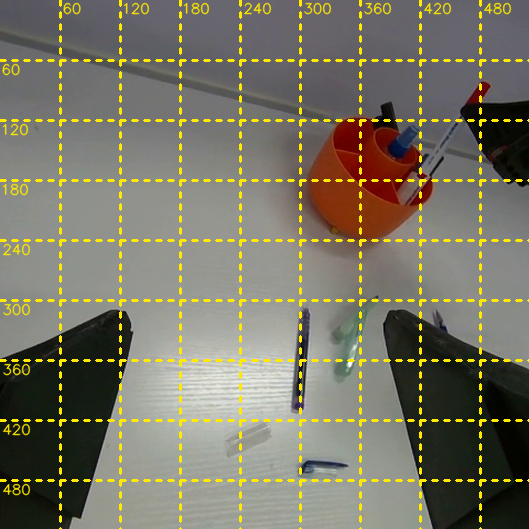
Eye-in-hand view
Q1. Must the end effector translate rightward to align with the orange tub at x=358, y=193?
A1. Yes.

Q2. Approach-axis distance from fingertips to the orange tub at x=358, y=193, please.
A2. Around 30.4 centimeters.

